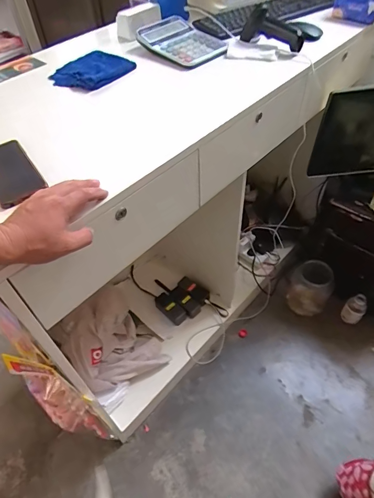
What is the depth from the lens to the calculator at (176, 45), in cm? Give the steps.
Edge pixels: (136, 32), (227, 48)
True span across the view ≈ 23.1 cm
Span in pixels = √((227 - 136)² + (48 - 32)²) = 92 px
Focal length ≈ 350 px
Distance from the camera = focal length · true span / span in pixels = 350 · 23.1 / 92 = 87.9 cm
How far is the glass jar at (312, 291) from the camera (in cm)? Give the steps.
Edge pixels: (310, 260), (310, 316)
True span across the view ≈ 22.9 cm
Span in pixels = 316 - 260 = 56 px
Distance from the camera = focal length · true span / span in pixels = 350 · 22.9 / 56 = 143.1 cm
